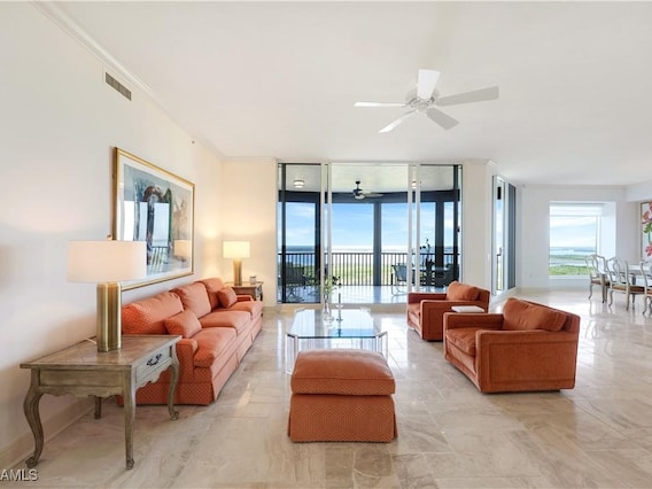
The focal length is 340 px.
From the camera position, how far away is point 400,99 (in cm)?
375

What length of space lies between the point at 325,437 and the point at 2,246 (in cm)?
236

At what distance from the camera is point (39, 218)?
2.31 metres

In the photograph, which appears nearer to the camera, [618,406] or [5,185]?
[5,185]

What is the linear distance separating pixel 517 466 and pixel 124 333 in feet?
9.91

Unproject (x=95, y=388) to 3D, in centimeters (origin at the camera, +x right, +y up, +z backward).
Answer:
(-139, -87, -206)

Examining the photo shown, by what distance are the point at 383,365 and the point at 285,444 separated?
87 cm

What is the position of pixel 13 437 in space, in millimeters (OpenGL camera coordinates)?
(-1925, -1190, -2102)

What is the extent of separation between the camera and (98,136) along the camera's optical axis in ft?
9.61

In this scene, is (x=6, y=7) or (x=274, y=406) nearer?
(x=6, y=7)

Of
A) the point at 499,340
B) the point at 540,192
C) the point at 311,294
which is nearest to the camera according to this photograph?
the point at 499,340

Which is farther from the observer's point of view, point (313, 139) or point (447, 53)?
point (313, 139)

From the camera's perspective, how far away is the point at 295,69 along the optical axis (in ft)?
10.3

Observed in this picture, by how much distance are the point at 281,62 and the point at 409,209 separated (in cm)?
463

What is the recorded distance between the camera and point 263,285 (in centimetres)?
656

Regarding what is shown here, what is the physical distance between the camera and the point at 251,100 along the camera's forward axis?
12.5 ft

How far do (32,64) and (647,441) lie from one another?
4.89 meters

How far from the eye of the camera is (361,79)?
333cm

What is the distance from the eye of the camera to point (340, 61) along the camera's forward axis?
3002 mm

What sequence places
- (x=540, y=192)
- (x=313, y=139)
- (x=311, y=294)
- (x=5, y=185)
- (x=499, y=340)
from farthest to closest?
1. (x=540, y=192)
2. (x=311, y=294)
3. (x=313, y=139)
4. (x=499, y=340)
5. (x=5, y=185)

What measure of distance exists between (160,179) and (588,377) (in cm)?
515

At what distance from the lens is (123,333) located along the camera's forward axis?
9.29 feet

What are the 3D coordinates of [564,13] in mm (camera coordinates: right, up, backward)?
(1662, 1614, -2383)
